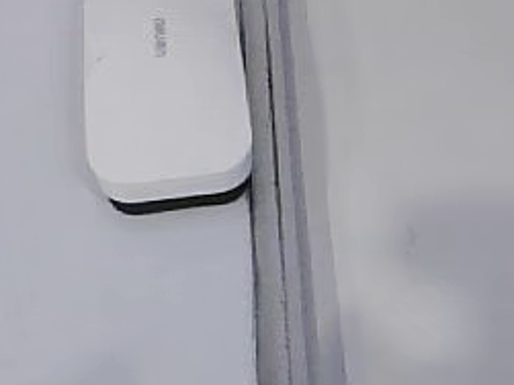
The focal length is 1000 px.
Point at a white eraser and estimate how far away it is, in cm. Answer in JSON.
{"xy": [168, 130], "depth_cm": 37.9}
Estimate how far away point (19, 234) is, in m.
0.388
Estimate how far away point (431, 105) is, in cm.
43.8
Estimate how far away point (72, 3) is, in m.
0.478
